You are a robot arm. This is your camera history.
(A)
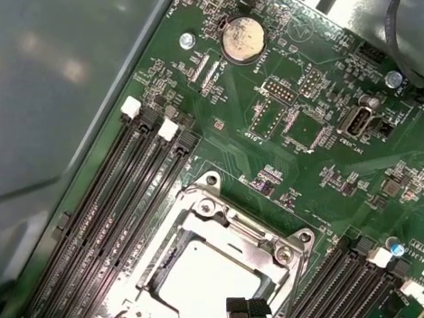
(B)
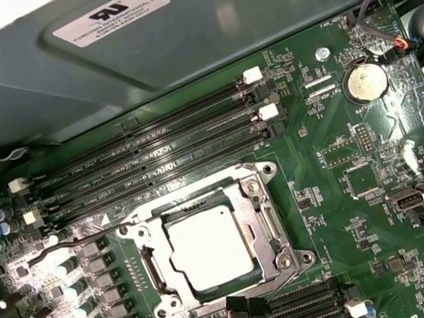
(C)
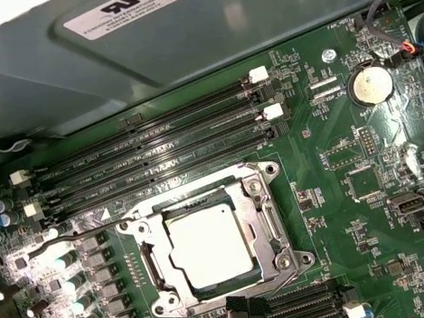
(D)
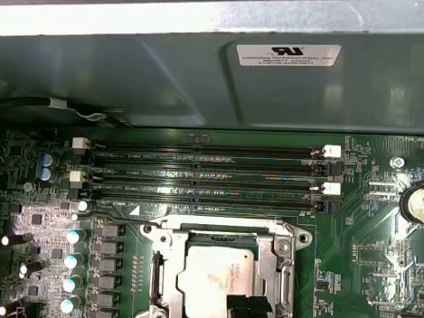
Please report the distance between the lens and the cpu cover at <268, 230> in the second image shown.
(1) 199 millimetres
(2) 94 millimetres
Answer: (1) 199 millimetres
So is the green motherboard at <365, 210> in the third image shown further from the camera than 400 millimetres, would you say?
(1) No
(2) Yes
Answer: (1) No
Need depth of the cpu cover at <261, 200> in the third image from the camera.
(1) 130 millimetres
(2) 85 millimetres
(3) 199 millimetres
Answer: (3) 199 millimetres
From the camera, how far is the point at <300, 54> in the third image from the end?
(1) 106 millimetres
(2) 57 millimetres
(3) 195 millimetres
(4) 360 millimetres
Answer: (3) 195 millimetres
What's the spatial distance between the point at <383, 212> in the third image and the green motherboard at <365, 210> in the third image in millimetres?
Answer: 9 millimetres
